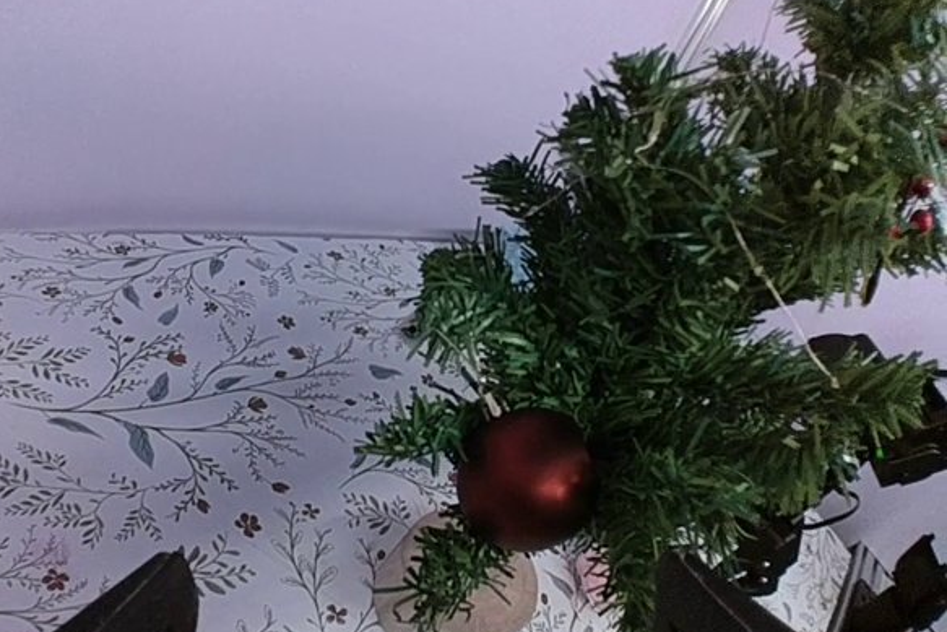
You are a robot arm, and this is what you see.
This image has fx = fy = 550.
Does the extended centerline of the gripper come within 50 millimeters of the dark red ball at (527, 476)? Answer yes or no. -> Yes
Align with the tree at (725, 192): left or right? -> Right
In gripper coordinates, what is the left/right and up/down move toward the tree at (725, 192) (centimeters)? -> 8.1 centimeters to the right, 5.9 centimeters up
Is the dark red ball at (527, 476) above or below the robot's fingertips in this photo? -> Above
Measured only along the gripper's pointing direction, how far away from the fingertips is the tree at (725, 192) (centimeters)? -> 7.1 centimeters
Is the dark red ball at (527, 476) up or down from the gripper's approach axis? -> Down
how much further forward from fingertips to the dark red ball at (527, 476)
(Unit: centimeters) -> 5.8 centimeters
